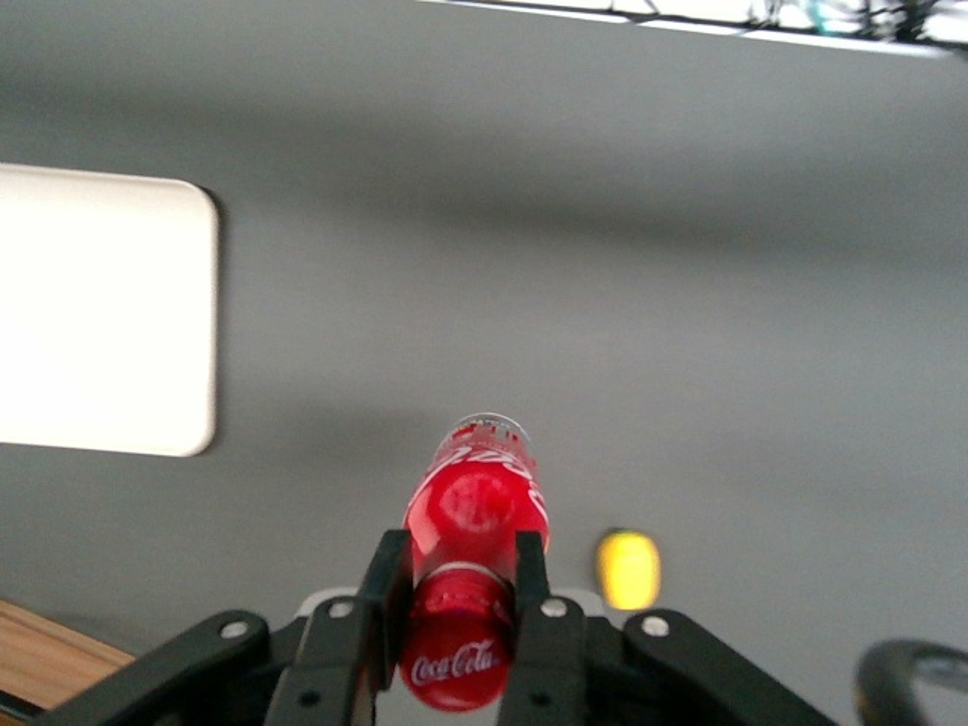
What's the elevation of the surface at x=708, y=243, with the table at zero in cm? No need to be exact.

0 cm.

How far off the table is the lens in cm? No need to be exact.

56 cm.

